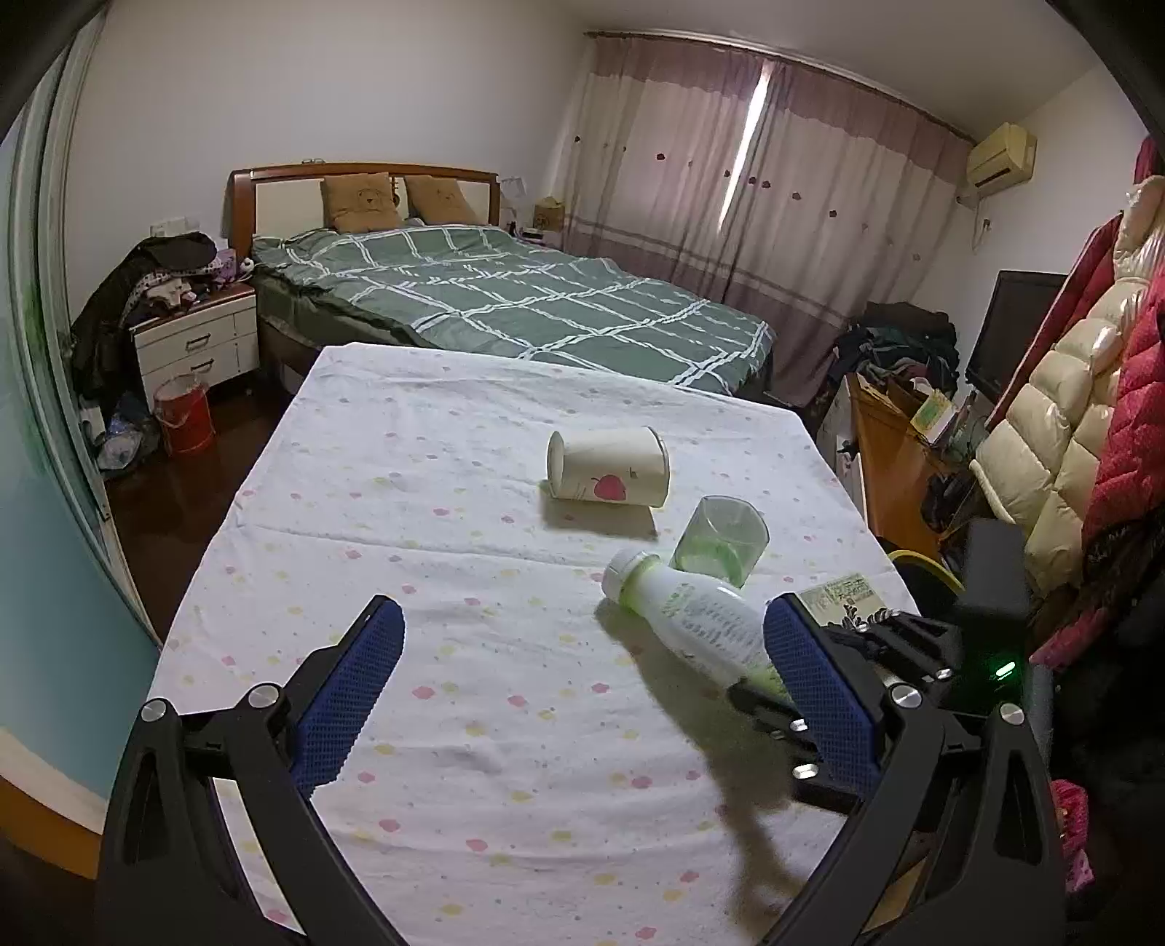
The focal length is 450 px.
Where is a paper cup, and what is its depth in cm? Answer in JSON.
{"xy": [588, 464], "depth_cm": 33.9}
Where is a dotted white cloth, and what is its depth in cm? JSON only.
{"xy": [544, 780], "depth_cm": 18.5}
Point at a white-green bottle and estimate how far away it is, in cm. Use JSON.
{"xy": [697, 615], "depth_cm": 23.5}
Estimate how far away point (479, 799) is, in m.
0.170
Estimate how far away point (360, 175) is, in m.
1.729
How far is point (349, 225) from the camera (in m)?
1.728
